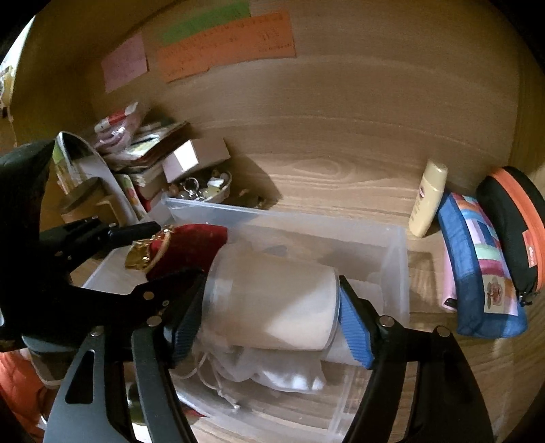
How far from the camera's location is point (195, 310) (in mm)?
87

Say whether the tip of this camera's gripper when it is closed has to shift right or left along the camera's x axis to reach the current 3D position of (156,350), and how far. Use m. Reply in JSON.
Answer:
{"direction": "left", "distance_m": 0.040}

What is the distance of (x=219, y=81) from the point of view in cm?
23.0

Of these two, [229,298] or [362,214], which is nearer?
[229,298]

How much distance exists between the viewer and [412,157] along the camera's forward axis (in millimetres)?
211

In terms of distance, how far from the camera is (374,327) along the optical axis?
7.1cm

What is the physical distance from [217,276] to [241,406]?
124 mm

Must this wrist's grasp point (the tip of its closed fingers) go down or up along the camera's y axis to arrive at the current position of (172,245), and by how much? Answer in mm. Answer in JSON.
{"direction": "up", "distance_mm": 22}

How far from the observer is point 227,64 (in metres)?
0.211

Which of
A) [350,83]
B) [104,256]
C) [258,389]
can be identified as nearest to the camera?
[258,389]

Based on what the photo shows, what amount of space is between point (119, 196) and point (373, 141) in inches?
14.18

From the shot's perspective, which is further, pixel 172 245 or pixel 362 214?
pixel 362 214

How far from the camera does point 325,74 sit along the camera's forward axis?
0.619ft

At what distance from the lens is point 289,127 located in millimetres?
250

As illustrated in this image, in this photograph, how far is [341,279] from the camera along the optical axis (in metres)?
0.108

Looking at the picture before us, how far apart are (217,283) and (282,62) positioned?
245 mm

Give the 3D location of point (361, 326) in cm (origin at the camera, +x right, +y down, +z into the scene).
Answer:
(3.8, 4.1, 7.3)

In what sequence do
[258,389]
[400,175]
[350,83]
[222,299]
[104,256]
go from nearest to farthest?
[222,299]
[258,389]
[350,83]
[400,175]
[104,256]

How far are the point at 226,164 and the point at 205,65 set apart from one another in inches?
6.27

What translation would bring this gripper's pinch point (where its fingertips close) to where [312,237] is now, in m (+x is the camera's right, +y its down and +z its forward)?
(0.038, -0.027, 0.055)

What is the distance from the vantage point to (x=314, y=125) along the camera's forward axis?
0.777 feet

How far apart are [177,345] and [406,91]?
292 mm

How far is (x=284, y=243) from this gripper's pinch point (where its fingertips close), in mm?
77

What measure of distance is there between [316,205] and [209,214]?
0.541 ft

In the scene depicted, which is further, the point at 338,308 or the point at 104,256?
the point at 104,256

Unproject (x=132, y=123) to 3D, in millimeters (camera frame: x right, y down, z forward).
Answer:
(-201, -151, 234)

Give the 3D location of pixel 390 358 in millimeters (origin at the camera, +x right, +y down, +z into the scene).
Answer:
(42, 45, 53)
